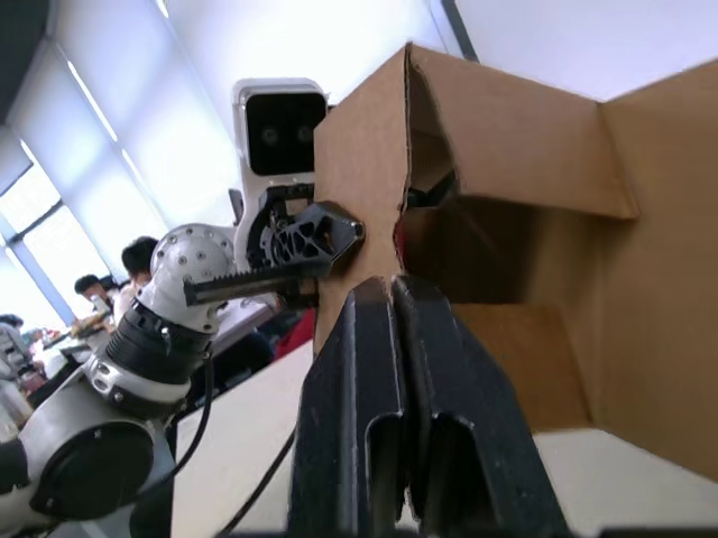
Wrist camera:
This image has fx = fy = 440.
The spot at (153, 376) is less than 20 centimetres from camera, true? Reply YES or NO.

NO

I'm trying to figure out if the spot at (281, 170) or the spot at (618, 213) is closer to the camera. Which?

spot at (618, 213)

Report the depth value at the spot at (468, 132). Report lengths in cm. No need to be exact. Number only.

10

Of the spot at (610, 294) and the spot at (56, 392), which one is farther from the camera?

spot at (56, 392)

